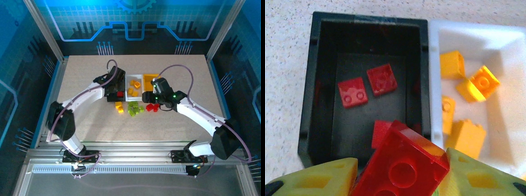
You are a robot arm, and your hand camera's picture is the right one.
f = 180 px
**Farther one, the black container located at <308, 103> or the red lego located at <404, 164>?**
black container

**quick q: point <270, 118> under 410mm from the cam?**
yes

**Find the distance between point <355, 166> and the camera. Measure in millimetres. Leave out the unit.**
81

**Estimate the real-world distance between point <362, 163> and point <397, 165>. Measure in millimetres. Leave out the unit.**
165

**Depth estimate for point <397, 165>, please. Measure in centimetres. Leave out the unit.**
7.7

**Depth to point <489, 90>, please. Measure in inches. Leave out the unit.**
8.8

